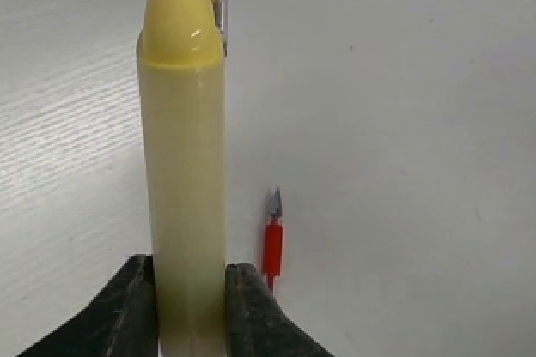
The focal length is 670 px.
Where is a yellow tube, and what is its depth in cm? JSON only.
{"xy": [177, 43], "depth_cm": 10.4}
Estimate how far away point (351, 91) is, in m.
0.45
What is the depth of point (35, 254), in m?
0.34
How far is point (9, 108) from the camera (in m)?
0.36
